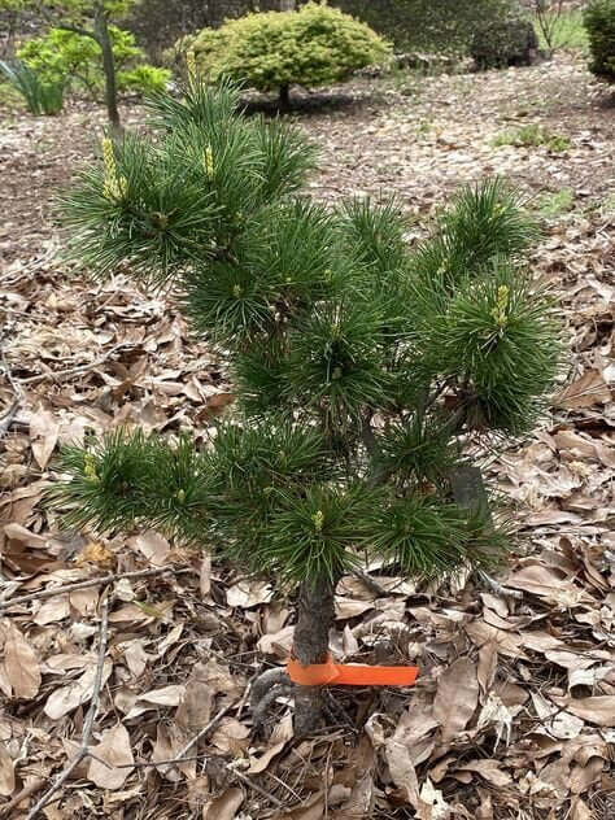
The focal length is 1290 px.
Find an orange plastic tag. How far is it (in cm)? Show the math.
Pixel: (349, 674)
Endpoints: (288, 672), (417, 676)
Size in the image = sqrt((417 - 288)**2 + (676 - 672)**2) = 129 px
Real size ~ 17.5 cm
Distance from the camera = focal length * real size / size in the image = 1290 * 17.5 / 129 = 175.0 cm
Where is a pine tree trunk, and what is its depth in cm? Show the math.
Pixel: (312, 650)
Endpoints: (304, 736), (317, 583)
Size in the image = sqrt((317 - 304)**2 + (736 - 583)**2) = 154 px
Real size ~ 20.5 cm
Distance from the camera = focal length * real size / size in the image = 1290 * 20.5 / 154 = 171.7 cm
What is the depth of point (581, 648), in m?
1.94
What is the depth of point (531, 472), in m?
2.36
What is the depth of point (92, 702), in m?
1.91
